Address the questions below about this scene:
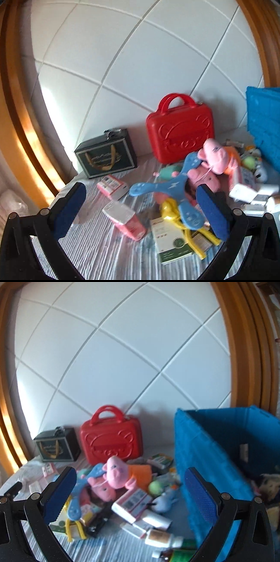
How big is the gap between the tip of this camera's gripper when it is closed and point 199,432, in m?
0.22

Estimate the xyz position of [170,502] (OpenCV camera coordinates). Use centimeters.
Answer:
(11.2, 27.5, 39.0)

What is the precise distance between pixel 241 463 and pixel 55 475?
0.93 metres

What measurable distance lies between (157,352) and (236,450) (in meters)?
0.63

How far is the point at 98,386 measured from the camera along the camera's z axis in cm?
67.9

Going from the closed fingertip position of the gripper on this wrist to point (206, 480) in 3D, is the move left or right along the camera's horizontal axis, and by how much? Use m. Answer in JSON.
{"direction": "right", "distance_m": 0.135}

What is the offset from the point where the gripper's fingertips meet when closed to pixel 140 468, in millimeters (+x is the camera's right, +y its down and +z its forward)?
(13, 136, 370)

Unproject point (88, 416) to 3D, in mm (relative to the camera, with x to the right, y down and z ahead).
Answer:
(-296, -33, 733)

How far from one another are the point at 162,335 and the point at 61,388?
637 mm

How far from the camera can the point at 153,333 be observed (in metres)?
0.59

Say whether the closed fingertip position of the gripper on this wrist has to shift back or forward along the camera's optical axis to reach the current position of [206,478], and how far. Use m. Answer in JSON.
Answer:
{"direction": "forward", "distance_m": 0.084}

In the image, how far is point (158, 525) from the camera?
12.14 inches

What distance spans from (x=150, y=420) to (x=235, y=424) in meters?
0.46

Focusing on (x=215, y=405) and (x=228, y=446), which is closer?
(x=228, y=446)

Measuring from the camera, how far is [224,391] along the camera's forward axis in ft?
2.33

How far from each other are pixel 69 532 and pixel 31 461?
702 millimetres

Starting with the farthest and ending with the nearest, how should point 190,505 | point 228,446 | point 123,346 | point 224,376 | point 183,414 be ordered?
1. point 224,376
2. point 123,346
3. point 228,446
4. point 183,414
5. point 190,505

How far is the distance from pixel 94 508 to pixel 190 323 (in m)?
0.99

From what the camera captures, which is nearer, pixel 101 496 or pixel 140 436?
pixel 101 496

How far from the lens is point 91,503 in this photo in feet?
1.28

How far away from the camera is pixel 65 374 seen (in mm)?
640

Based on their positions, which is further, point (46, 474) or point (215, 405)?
point (215, 405)

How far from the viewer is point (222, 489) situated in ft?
0.51

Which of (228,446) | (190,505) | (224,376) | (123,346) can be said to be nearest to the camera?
(190,505)

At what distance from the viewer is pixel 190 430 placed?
0.33 m

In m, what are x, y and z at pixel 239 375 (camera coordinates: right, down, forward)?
(0.566, -0.267, 0.564)

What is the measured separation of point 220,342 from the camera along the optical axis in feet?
1.97
